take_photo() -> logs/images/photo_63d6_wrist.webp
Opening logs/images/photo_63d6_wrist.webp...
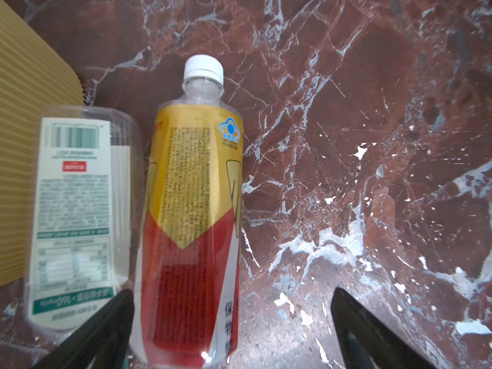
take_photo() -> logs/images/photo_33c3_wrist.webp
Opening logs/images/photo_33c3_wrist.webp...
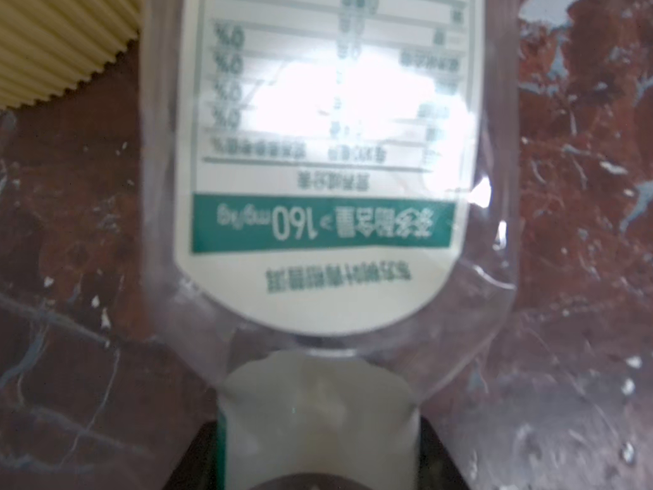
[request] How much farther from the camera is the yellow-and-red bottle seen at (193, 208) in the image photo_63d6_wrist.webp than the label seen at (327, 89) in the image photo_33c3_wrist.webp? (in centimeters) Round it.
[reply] 6 cm
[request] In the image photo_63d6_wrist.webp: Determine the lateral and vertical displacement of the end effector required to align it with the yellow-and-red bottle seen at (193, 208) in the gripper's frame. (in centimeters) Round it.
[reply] 2 cm left, 2 cm up
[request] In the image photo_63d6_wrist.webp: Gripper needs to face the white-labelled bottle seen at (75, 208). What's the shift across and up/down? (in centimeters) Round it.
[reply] 9 cm left, 2 cm up
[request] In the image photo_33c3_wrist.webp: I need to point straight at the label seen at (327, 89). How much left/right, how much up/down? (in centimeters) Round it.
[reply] 0 cm right, 7 cm up
